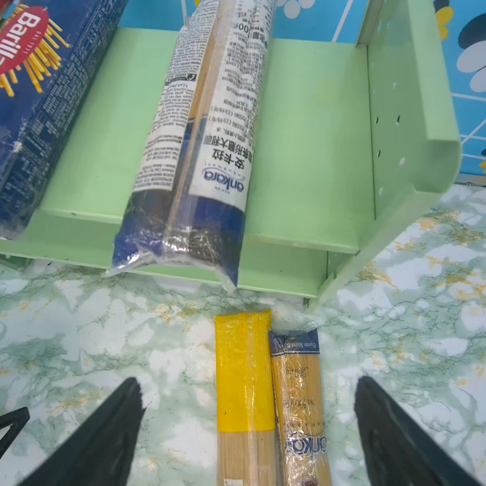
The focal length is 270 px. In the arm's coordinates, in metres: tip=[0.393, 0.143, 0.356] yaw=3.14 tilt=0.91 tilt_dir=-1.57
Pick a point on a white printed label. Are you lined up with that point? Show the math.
White printed label: pixel (157, 171)
Spot straight below the gripper: (244, 377)
Offset right in the picture ~ -0.052 m
Offset up in the picture ~ 0.112 m
Picture right, in the arm's axes = (cos(yaw), sin(yaw)) = (cos(3.14), sin(3.14)) = (-1.000, 0.002)
Picture up, in the arm's axes = (-sin(yaw), cos(yaw)) = (-0.002, -1.000)
Move = offset right * picture right + offset up * picture up = -0.052 * (-1.000, 0.002) + 0.112 * (-0.002, -1.000) = (0.052, -0.112) m
Goal = tip + move = (0.393, 0.143) + (0.052, -0.112) = (0.445, 0.031) m
Distance to move = sqrt(0.052**2 + (-0.112)**2) = 0.123 m
Lined up (within 0.02 m)? 0.123 >= 0.02, so no
